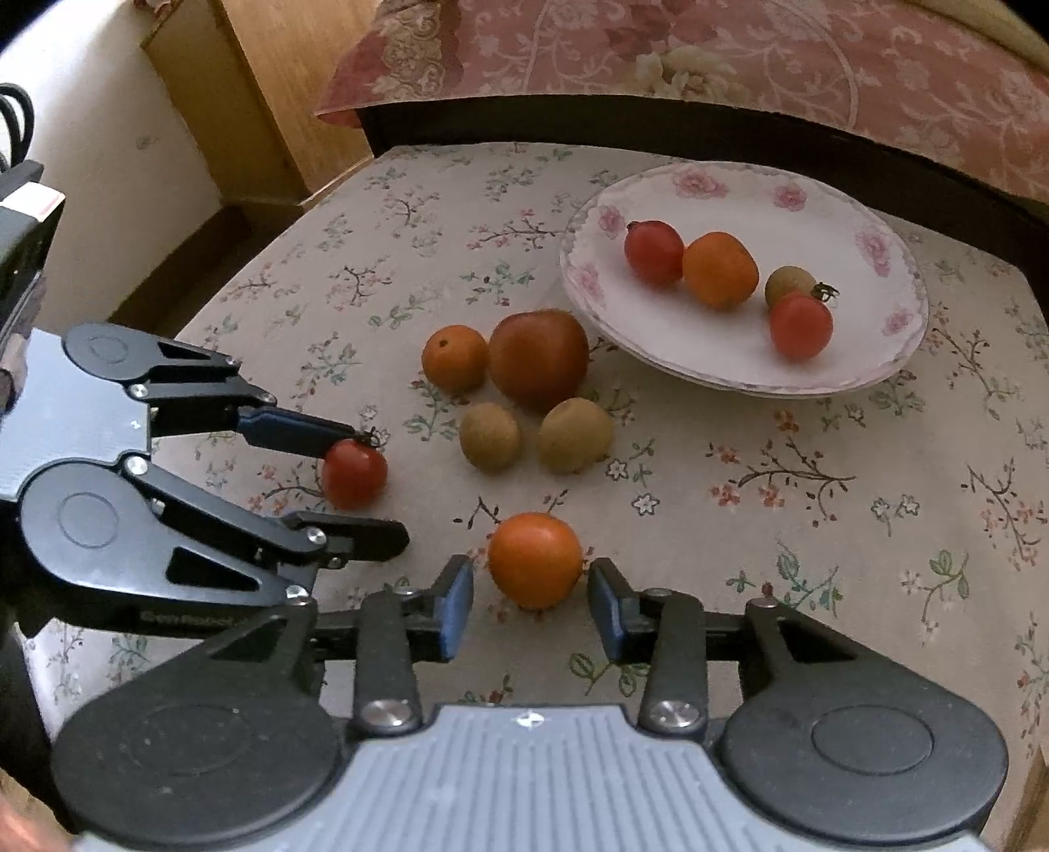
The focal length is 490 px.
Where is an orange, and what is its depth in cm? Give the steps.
Pixel: (533, 551)
Edges: (493, 535), (575, 583)
Apparent span = sqrt((575 - 493)^2 + (583 - 535)^2) = 95 px
Real span: about 2.8 cm
Depth = focal length * real span / apparent span = 490 * 2.8 / 95 = 14.4 cm
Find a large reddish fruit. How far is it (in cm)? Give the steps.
Pixel: (541, 350)
Edges: (538, 310), (538, 412)
Apparent span = 412 - 310 = 102 px
Real span: about 4.2 cm
Depth = focal length * real span / apparent span = 490 * 4.2 / 102 = 20.2 cm
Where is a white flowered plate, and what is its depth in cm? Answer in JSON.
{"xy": [795, 220], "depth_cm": 23.1}
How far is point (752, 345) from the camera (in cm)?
20.2
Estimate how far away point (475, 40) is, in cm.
30.8
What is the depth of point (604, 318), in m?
0.20
